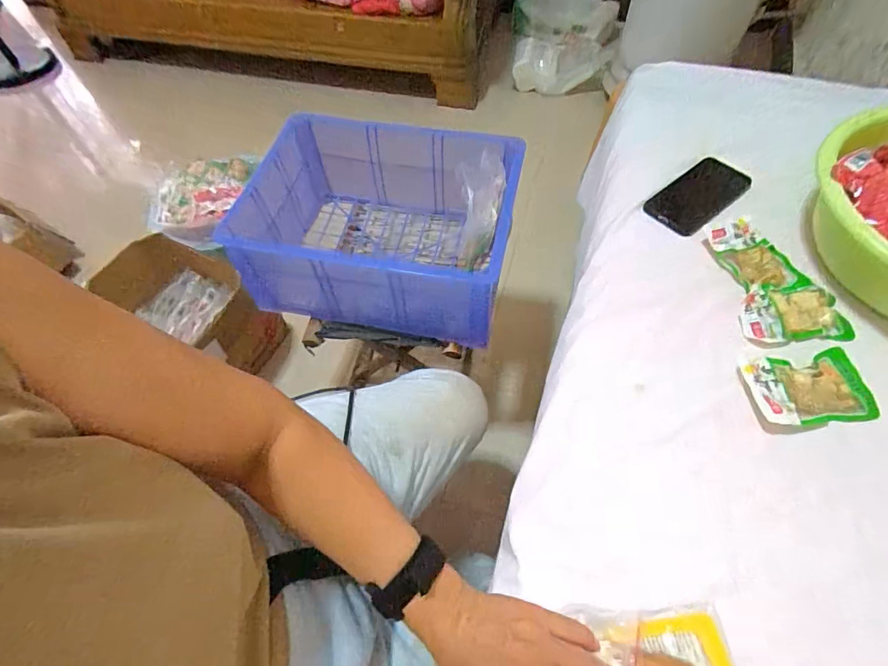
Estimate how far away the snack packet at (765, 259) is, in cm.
57.5
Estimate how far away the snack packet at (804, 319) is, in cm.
52.8
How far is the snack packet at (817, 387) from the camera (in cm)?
47.9
